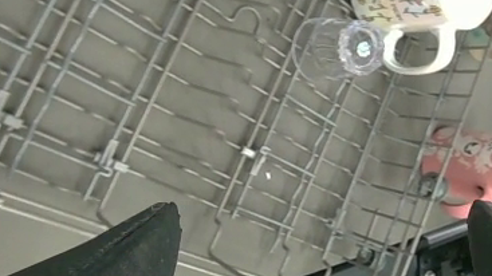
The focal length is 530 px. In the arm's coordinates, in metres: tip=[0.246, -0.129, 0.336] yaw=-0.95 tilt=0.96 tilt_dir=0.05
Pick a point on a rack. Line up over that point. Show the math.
Rack: at (125, 66)
Where the gripper would land: (74, 137)
Offset right in the image ≈ 0.041 m
Offset up in the image ≈ 0.056 m
Image right, in the arm's axes = (cos(yaw), sin(yaw)) = (cos(-0.95), sin(-0.95)) = (0.582, -0.813)
Image up, in the arm's axes = (-sin(yaw), cos(yaw)) = (0.813, 0.582)
Move = offset right × image right + offset up × image up = 0.041 × (0.582, -0.813) + 0.056 × (0.813, 0.582) = (0.069, -0.001) m
Target = tip + move = (0.246, -0.129) + (0.069, -0.001) = (0.315, -0.130) m
Distance to move = √(0.069² + (-0.001)²) = 0.069 m
Already lined up (within 0.02 m)? 0.069 ≥ 0.02, so no
